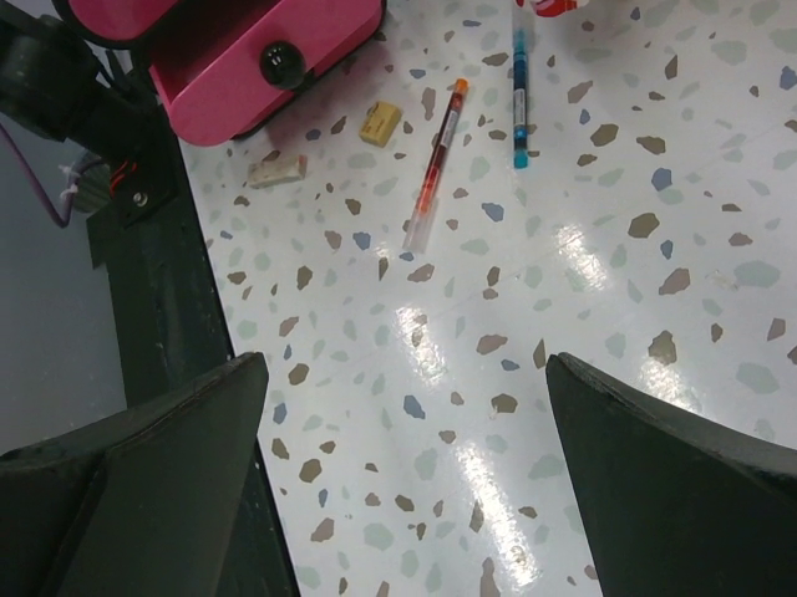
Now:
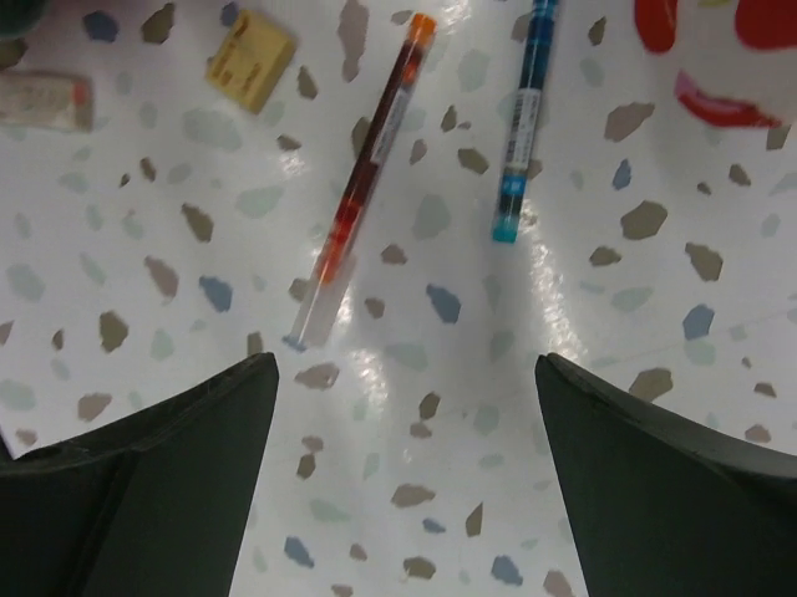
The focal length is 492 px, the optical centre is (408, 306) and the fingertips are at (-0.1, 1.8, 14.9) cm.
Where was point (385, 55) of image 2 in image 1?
[445, 103]
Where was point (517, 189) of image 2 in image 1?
[521, 135]
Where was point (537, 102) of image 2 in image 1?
[523, 94]
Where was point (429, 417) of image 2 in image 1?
[494, 283]
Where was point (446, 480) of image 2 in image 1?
[513, 326]
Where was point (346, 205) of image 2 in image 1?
[431, 169]
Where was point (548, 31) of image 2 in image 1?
[524, 65]
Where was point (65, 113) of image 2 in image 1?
[294, 166]
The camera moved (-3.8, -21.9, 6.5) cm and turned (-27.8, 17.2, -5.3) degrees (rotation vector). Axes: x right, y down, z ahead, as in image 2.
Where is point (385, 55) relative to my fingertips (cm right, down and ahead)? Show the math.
Match in image 1: (445, 103)
Lens distortion: small
Corrected for the turn = (445, 103) rotated by (27.8, -17.2, 5.3) degrees = (318, -297)
Disparity in y = -297 - 55 = -352 px
Pixels from centre = -297 - 306 = -603 px
Depth = (focal length * move down - pixels from centre * move ahead) / disparity = (492 * (-21.9) - (-603) * 6.5) / (-352) = (-10774.8 - (-3919.5)) / (-352) = -6855.3 / (-352) = 19.5 cm
Right of the camera = (x - centre x) * depth / focal length = (385 - 408) * 19.5 / 492 = -0.9 cm
Down from the camera = (y - centre y) * depth / focal length = (55 - 306) * 19.5 / 492 = -9.9 cm
From the fingertips = (right, down, depth) - fingertips = (-0.9, -9.9, 19.5) - (-0.1, 1.8, 14.9) = (-0.8, -11.7, 4.6) cm
Would closing now pinch that exact spot? no
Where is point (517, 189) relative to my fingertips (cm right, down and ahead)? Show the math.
Match in image 1: (521, 135)
Lens distortion: small
Corrected for the turn = (521, 135) rotated by (27.8, -17.2, 5.3) degrees = (416, -197)
Disparity in y = -197 - 189 = -386 px
Pixels from centre = -197 - 306 = -503 px
Depth = (focal length * move down - pixels from centre * move ahead) / disparity = (492 * (-21.9) - (-503) * 6.5) / (-386) = (-10774.8 - (-3269.5)) / (-386) = -7505.3 / (-386) = 19.4 cm
Right of the camera = (x - centre x) * depth / focal length = (517 - 408) * 19.4 / 492 = 4.3 cm
Down from the camera = (y - centre y) * depth / focal length = (189 - 306) * 19.4 / 492 = -4.6 cm
From the fingertips = (right, down, depth) - fingertips = (4.3, -4.6, 19.4) - (-0.1, 1.8, 14.9) = (4.4, -6.4, 4.5) cm
Would closing now pinch that exact spot? no
